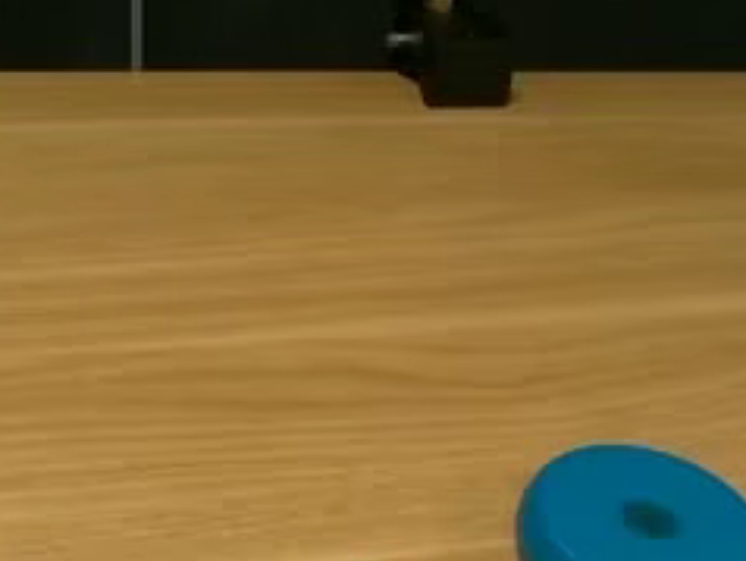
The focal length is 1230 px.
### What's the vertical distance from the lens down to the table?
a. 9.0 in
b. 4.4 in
a. 9.0 in

